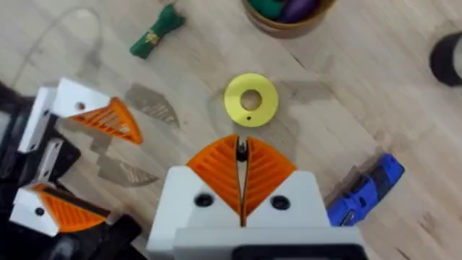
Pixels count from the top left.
<question>Looking at the yellow disc at (249, 81), how wide is it? Roughly is fine.</question>
<answer>0.09 m</answer>
<question>Give me the range from the camera to the yellow disc at (249, 81). Roughly is fine.</question>
<answer>0.43 m</answer>
